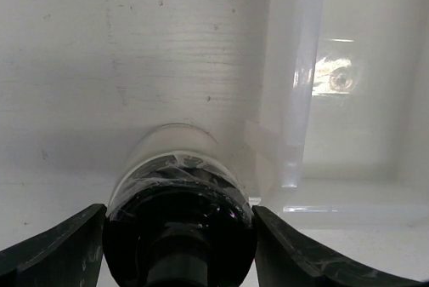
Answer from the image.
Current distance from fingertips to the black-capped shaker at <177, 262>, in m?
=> About 0.059 m straight-line.
